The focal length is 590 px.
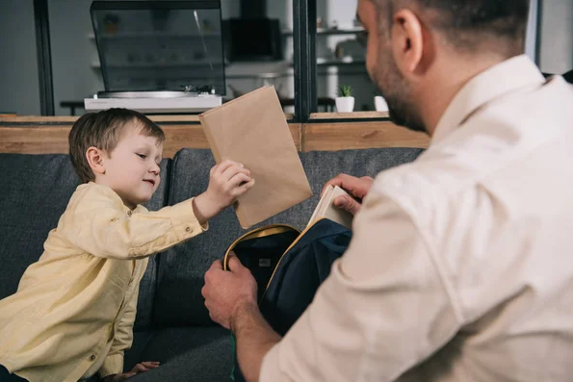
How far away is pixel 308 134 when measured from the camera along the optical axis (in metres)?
2.26

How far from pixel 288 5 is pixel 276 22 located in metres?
0.37

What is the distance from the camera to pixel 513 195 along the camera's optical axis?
0.58 meters

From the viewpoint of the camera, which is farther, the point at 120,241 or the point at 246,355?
the point at 120,241

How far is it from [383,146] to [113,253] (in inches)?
48.6

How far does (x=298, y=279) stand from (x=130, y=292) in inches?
26.1

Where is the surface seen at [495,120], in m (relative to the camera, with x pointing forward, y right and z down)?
(0.64, 0.23, -0.08)

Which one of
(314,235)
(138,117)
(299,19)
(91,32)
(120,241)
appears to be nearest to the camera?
(314,235)

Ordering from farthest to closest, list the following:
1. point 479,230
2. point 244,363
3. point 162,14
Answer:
point 162,14, point 244,363, point 479,230

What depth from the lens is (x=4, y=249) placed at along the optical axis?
1.88 metres

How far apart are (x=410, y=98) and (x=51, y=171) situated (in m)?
1.55

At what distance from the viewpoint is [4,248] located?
1.88 m

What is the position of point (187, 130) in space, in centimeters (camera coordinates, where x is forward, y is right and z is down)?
(229, -39, -24)

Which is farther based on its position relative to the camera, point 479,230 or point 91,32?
point 91,32

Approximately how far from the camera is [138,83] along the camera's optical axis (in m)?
5.76

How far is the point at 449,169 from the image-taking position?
1.95 feet

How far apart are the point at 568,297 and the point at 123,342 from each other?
1.22 meters

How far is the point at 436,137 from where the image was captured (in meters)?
0.75

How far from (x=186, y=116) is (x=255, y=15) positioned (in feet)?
18.8

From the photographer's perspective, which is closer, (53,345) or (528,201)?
(528,201)

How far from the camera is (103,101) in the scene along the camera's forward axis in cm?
275

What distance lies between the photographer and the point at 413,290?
573 millimetres

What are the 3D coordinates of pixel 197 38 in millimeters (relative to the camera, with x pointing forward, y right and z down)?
(6149, -927, -1602)
